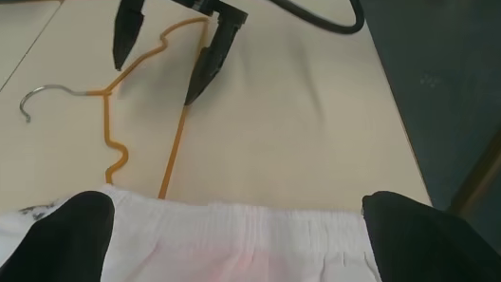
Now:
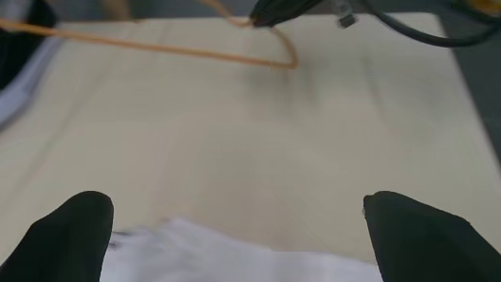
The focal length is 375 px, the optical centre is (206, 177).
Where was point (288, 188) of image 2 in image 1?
[209, 147]
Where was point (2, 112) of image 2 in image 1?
out of view
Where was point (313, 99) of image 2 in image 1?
[233, 62]
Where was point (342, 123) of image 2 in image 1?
[260, 83]
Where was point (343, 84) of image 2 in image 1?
[262, 45]
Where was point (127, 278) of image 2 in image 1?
hidden
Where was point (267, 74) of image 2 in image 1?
[189, 42]
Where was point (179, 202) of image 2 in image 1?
[104, 171]
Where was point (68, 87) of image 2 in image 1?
out of view
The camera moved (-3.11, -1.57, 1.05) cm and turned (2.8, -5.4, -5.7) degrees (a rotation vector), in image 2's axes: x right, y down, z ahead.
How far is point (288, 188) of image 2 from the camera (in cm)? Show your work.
Match in image 1: (209, 147)
Lens distortion: small
Without the rotation = (209, 147) rotated by (-2.8, 5.4, 5.7) degrees = (246, 167)
Shift in x = 246 - 288 = -42 px
Pixels from centre = 246 - 206 = 40 px
Depth = (focal length * move right - pixels from centre * move ahead) / shift = (375 * (-3.11) - 40 * 1.05) / (-42) = (-1166.25 - 42) / (-42) = -1208.25 / (-42) = 28.8 cm
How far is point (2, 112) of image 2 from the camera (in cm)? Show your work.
Match in image 1: out of view, so can't triangulate
Depth ~ 36.7 cm
